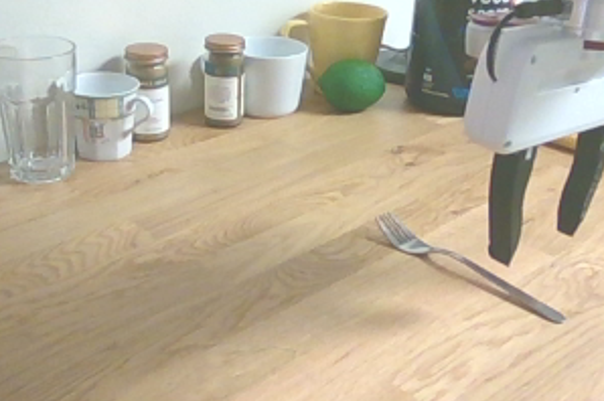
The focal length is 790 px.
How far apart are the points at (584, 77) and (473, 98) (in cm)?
9.0
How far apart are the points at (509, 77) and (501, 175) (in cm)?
9.2
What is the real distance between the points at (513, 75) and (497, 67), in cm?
1.3
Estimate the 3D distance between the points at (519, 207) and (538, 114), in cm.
7.6
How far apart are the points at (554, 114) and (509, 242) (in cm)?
10.3
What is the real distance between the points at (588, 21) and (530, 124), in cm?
7.7
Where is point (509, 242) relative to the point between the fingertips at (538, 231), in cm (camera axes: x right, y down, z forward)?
-3.3, 0.5, -3.6
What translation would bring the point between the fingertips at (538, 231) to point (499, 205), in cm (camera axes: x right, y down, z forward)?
-4.2, -2.2, -4.1
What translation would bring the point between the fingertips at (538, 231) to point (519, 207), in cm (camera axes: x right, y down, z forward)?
-3.0, -2.1, -5.2
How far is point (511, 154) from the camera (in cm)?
55.5
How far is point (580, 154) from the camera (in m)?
0.627
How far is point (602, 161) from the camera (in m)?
0.626
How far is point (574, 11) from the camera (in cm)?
52.0
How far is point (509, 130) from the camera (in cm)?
51.6
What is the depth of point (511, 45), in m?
0.504
